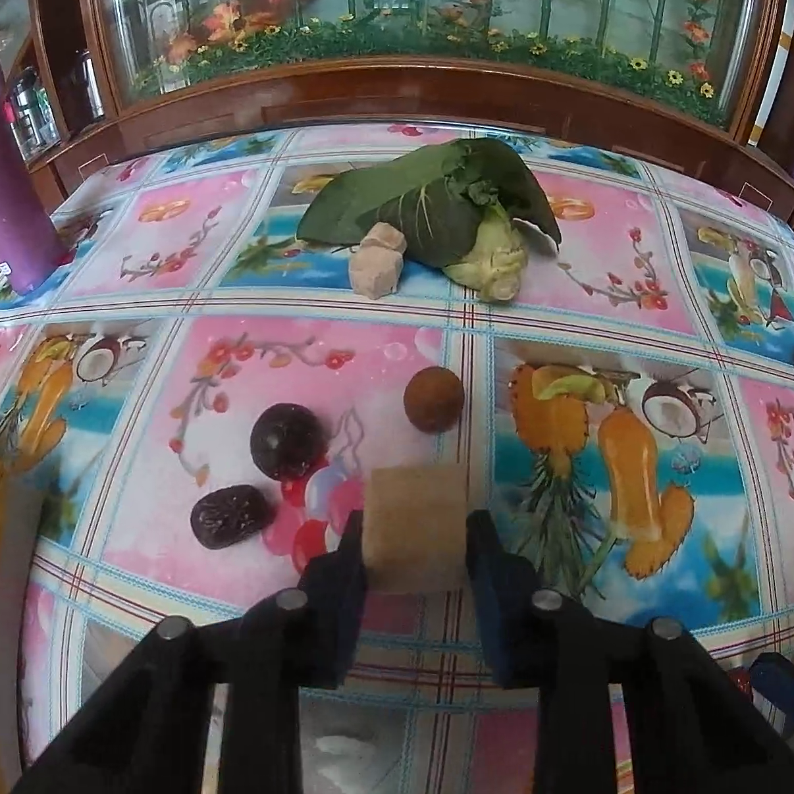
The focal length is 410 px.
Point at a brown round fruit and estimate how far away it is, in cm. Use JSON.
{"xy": [434, 399], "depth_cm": 13.5}
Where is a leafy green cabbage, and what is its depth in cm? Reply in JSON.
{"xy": [457, 222], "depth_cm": 15.9}
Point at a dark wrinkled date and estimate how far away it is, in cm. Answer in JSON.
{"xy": [231, 515], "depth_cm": 11.6}
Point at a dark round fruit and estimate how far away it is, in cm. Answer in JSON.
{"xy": [287, 440], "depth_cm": 12.4}
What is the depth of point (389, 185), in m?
0.181
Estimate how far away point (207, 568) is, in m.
0.118
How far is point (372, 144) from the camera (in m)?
0.249
